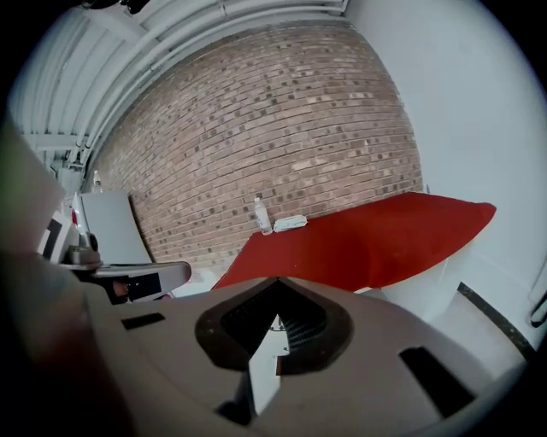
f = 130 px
distance camera the spot at pixel (341, 266)
Use cm. Tell me briefly.
Answer:
Around 31.8 cm.
The spot at pixel (275, 256) or the spot at pixel (180, 163), farther from camera? Tell me briefly.
Answer:
The spot at pixel (180, 163), I'd say.
How far back from the lens is the spot at pixel (368, 119)? Use cm. Tell me briefly.
Answer:
About 65.9 cm from the camera.
Tell me the distance between the camera and the spot at pixel (199, 185). Use cm. Tell me briefly.
Answer:
85.2 cm or so.
Would you say the spot at pixel (165, 172) sits under 200 cm away from the camera? (yes/no)
Answer:
Yes
